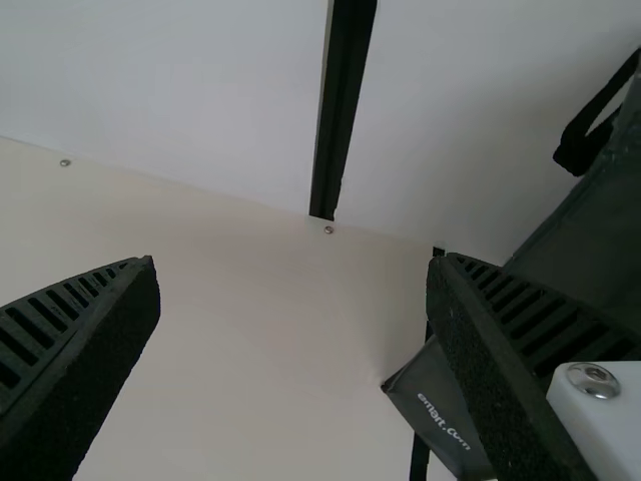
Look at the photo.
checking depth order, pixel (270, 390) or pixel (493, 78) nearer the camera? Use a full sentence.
Looking at pixel (270, 390) and pixel (493, 78), the camera sits closer to pixel (493, 78).
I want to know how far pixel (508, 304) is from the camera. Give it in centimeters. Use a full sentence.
The depth of pixel (508, 304) is 8.6 cm.
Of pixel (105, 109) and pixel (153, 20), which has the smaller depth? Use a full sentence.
Comparing pixel (105, 109) with pixel (153, 20), the nearer to the camera is pixel (153, 20).
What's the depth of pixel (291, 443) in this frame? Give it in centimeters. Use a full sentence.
In this image, the depth of pixel (291, 443) is roughly 42.6 cm.
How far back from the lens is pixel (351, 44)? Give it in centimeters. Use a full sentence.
The camera's distance to pixel (351, 44) comes out to 38.1 cm.
